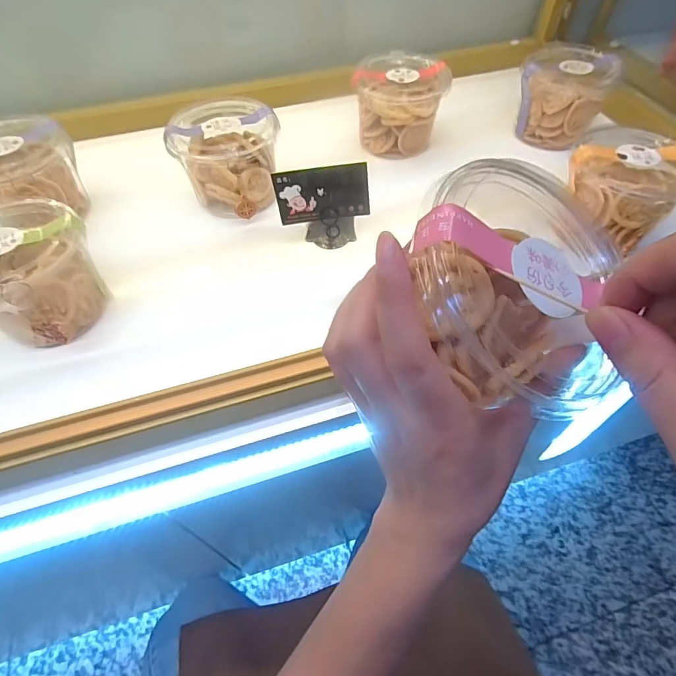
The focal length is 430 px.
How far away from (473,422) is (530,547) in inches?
31.69

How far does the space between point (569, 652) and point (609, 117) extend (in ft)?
2.807

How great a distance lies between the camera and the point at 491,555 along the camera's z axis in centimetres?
82.1

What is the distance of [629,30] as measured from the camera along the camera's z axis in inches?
37.41

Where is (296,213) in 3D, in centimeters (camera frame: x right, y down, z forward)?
(-4.1, -12.3, 42.2)

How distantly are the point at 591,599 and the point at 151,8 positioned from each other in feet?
4.439

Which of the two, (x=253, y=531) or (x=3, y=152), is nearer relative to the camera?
(x=3, y=152)

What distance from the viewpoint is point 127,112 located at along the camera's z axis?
598 mm

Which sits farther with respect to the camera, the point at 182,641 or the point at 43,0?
the point at 43,0

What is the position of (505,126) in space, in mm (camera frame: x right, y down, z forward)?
(228, -289, 582)

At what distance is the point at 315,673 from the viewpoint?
0.237m

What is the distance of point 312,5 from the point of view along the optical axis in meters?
0.870

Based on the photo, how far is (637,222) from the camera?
40.3 cm

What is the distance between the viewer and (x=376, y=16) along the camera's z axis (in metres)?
0.849

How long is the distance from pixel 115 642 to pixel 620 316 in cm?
95.8

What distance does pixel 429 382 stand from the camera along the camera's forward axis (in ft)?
0.568

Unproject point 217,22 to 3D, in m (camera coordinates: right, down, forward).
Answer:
(-0.238, -0.625, 0.847)

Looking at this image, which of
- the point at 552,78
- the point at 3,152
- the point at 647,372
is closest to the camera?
the point at 647,372

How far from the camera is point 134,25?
793mm

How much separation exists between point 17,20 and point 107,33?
136 mm

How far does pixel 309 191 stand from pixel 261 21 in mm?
699

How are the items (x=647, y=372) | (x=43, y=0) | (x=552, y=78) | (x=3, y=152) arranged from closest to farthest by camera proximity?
(x=647, y=372), (x=3, y=152), (x=552, y=78), (x=43, y=0)
